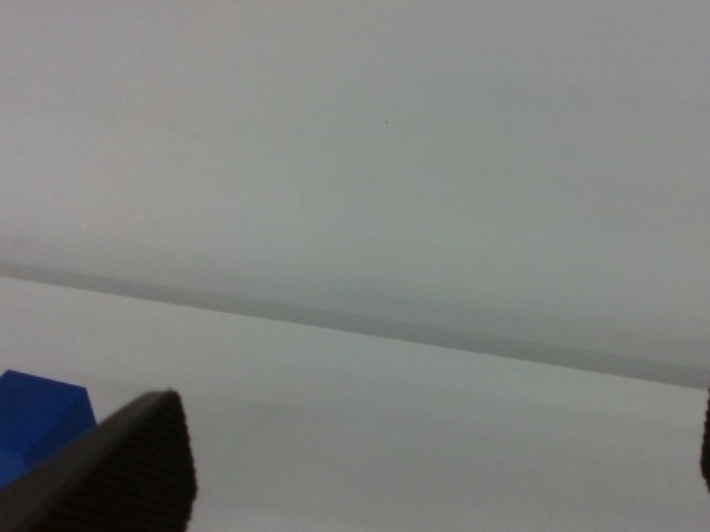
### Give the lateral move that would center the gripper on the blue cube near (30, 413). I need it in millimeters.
My estimate is 219 mm left.

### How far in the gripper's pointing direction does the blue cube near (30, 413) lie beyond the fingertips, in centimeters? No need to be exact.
The blue cube near (30, 413): 21 cm.

